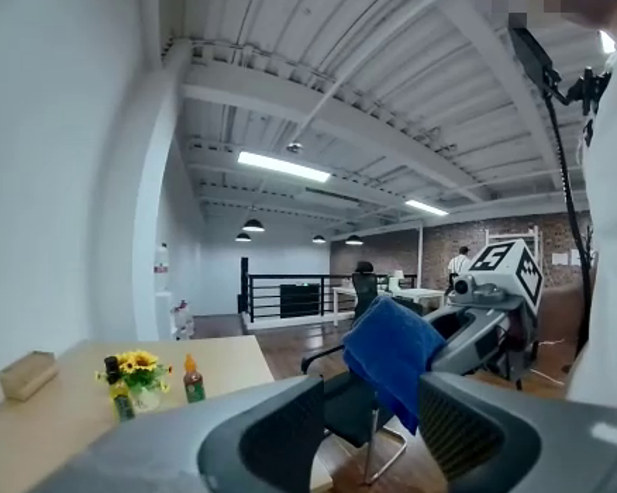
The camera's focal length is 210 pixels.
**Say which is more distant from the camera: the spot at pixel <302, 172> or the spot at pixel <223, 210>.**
The spot at pixel <223, 210>

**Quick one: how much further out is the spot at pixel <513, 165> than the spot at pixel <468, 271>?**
211 cm

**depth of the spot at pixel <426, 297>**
291 cm

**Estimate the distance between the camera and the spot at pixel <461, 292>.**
21 cm

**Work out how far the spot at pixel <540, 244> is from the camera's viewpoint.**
236 cm

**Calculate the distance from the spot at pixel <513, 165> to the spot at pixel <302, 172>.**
335 cm

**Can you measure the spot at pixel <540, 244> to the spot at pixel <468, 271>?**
435 cm

